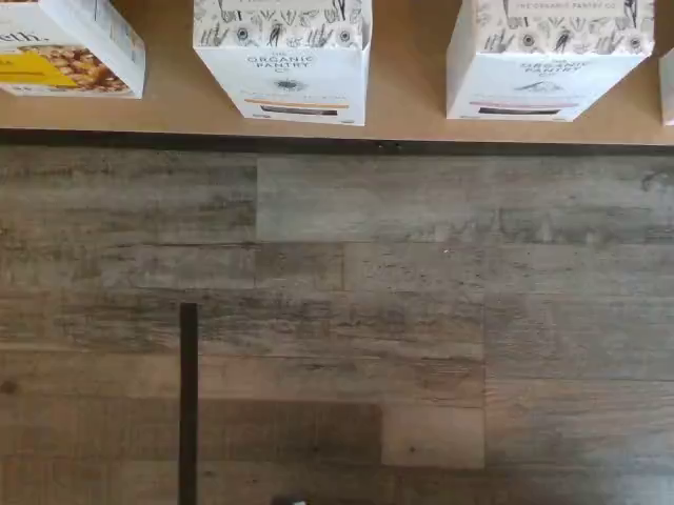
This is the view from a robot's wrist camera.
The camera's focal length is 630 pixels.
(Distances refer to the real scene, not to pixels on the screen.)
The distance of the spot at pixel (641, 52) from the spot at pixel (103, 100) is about 48.3 cm.
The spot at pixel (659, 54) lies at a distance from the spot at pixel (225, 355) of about 52.8 cm.
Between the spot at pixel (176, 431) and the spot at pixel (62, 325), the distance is 17.0 cm.
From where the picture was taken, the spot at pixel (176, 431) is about 68.4 cm away.
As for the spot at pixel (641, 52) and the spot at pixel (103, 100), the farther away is the spot at pixel (103, 100).
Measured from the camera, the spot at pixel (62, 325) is 69.6 cm away.
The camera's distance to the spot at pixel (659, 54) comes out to 60.8 cm.
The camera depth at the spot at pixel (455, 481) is 66.7 cm.
